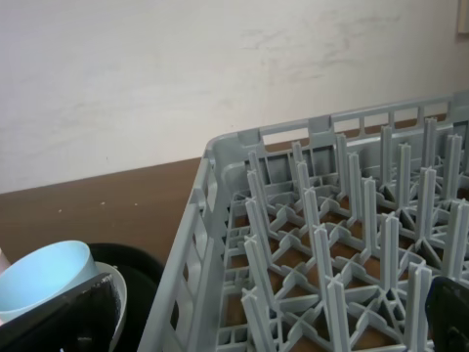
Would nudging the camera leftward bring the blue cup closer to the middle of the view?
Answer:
Yes.
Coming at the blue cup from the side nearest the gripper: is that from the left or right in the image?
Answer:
Right.
